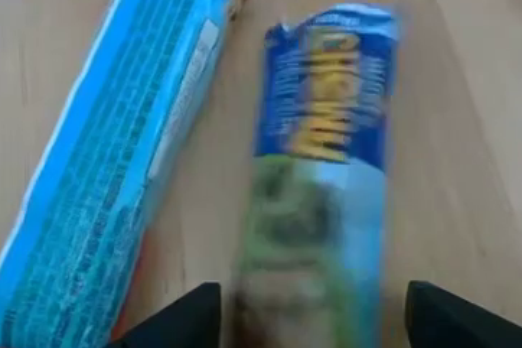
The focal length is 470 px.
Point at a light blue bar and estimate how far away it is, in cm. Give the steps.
Pixel: (110, 175)
Opposite edges: (51, 138), (164, 182)
Size in pixels = √((164 − 51)² + (182 − 138)²) = 121 px
Physical size ≈ 2.8 cm
Distance = focal length × physical size ÷ size in pixels = 470 × 2.8 ÷ 121 = 10.9 cm
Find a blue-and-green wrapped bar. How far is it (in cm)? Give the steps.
Pixel: (315, 231)
Opposite edges: (242, 236), (383, 244)
Size in pixels = √((383 − 242)² + (244 − 236)²) = 141 px
Physical size ≈ 3.1 cm
Distance = focal length × physical size ÷ size in pixels = 470 × 3.1 ÷ 141 = 10.3 cm
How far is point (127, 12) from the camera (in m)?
0.12
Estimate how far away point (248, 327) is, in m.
0.10
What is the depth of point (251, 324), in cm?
9.8
